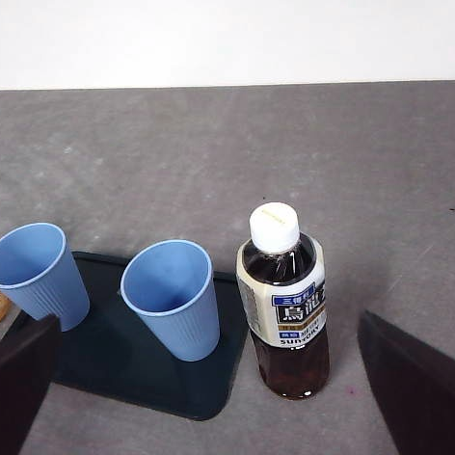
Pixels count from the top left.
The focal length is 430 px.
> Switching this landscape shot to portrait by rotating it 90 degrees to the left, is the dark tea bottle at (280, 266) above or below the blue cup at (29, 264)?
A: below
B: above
B
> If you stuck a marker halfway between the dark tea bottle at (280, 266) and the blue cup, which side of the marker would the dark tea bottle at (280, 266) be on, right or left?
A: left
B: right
B
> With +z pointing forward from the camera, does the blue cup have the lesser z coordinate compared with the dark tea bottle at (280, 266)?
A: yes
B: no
B
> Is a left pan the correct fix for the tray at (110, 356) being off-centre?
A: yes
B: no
A
